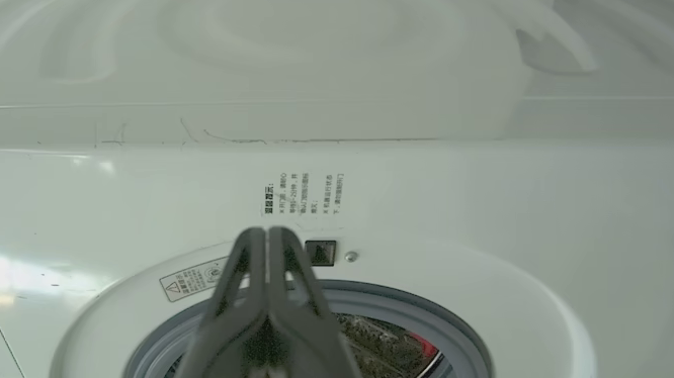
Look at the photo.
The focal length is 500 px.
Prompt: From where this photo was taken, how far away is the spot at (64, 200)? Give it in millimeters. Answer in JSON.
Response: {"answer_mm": 282}

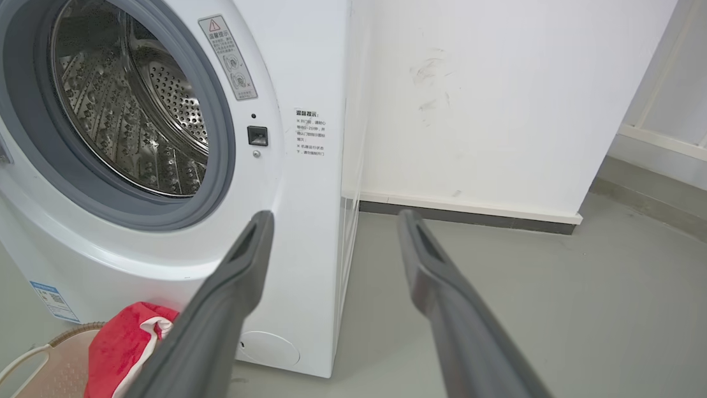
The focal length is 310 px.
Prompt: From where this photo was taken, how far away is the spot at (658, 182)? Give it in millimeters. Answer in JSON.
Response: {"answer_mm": 1269}

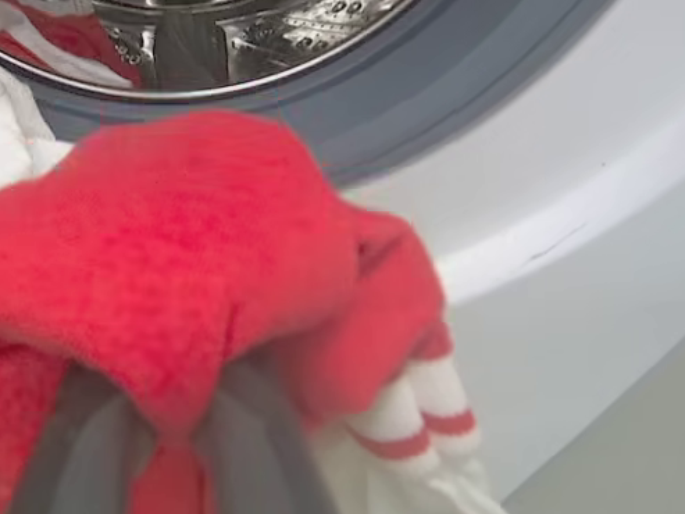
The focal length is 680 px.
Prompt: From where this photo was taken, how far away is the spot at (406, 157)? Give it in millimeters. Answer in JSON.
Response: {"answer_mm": 308}

